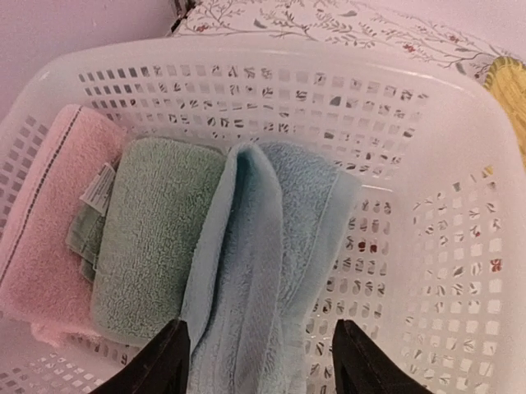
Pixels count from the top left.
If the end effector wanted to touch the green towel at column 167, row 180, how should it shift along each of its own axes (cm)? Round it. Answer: 6 centimeters left, 2 centimeters up, 9 centimeters forward
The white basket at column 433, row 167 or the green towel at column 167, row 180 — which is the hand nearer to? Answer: the green towel
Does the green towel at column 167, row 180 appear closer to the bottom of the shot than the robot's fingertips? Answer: no
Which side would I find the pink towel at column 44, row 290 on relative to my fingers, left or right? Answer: left
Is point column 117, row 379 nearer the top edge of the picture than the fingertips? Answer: no
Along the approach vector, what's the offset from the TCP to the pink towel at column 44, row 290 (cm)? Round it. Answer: approx. 4 centimeters
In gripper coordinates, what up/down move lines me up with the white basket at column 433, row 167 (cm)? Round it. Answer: 3 centimeters up
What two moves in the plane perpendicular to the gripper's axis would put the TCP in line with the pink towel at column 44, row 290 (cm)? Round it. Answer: 15 centimeters left, 3 centimeters down
